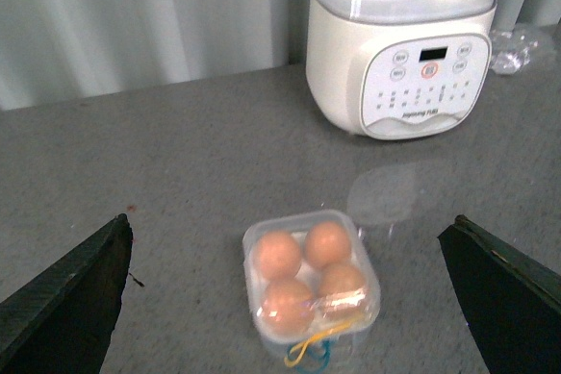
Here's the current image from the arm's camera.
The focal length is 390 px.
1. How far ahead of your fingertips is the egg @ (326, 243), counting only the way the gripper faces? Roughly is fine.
Along where the gripper points, the separation between its tips and the egg @ (326, 243) is 16 cm.
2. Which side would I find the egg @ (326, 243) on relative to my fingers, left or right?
Measured against the claw, the egg @ (326, 243) lies right.
